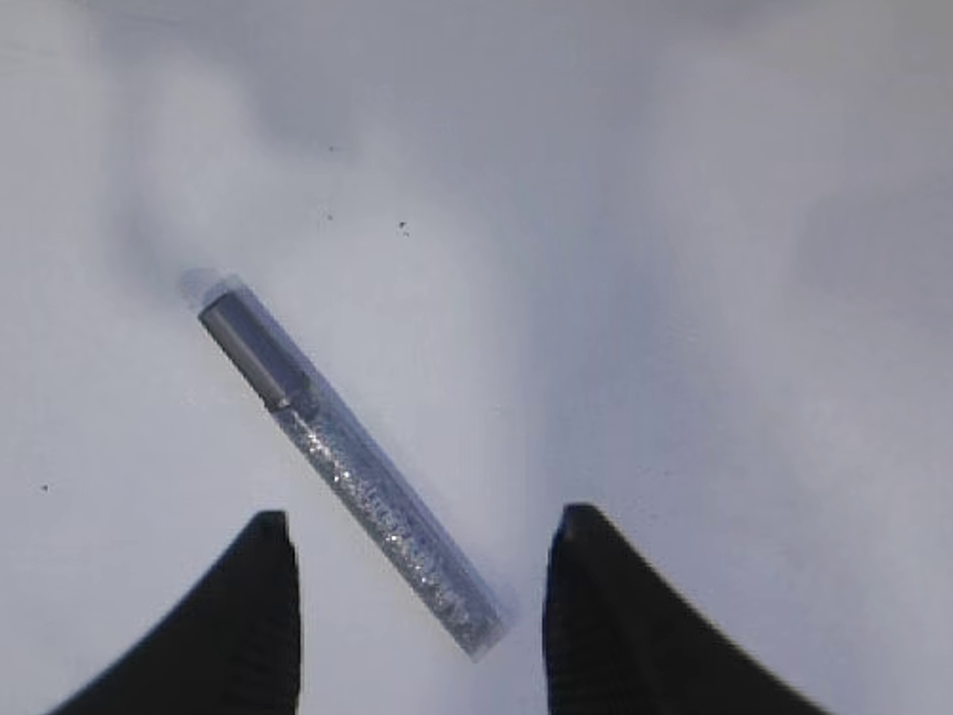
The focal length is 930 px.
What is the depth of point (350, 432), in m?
0.257
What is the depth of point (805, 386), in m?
0.269
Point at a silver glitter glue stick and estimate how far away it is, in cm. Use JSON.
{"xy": [299, 398], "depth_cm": 24.7}
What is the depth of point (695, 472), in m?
0.273
